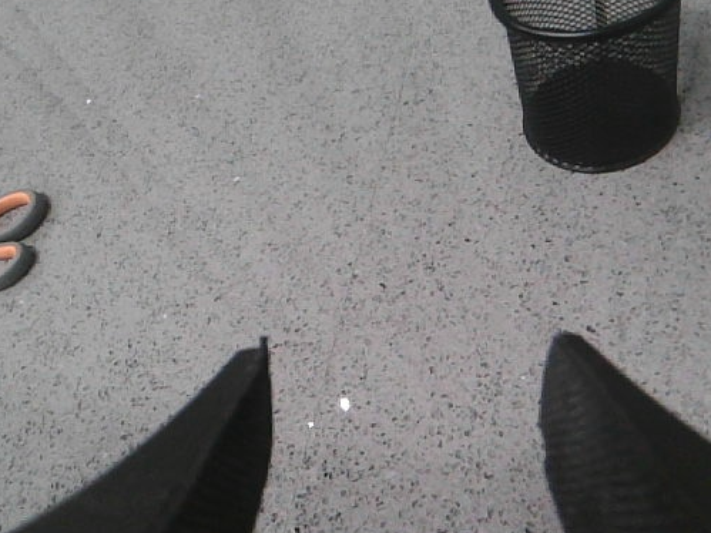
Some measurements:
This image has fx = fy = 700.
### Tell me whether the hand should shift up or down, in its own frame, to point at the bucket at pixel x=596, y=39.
Up.

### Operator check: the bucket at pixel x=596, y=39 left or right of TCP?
Right.

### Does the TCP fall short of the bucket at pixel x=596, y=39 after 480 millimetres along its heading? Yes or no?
No.

